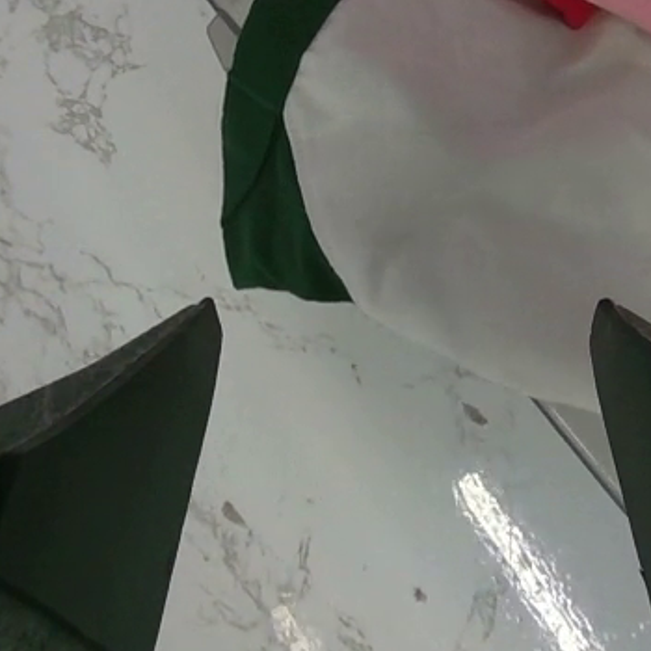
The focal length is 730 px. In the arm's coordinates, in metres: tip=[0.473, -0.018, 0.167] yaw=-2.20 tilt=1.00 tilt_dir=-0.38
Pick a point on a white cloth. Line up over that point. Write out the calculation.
White cloth: at (512, 168)
Going straight down, the gripper lands at: (477, 313)
Gap right in the image ≈ 0.009 m
Gap up in the image ≈ 0.041 m
Image right, in the arm's axes = (cos(yaw), sin(yaw)) = (cos(-2.20), sin(-2.20)) = (-0.589, -0.808)
Image up, in the arm's axes = (-sin(yaw), cos(yaw)) = (0.808, -0.589)
Move = gap right · image right + gap up · image up = 0.009 · (-0.589, -0.808) + 0.041 · (0.808, -0.589) = (0.028, -0.031) m
Target = tip + move = (0.473, -0.018) + (0.028, -0.031) = (0.501, -0.049) m
Length of the move = √(0.028² + (-0.031)²) = 0.042 m
Lined up to begin with (within 0.02 m)? 0.042 ≥ 0.02, so no
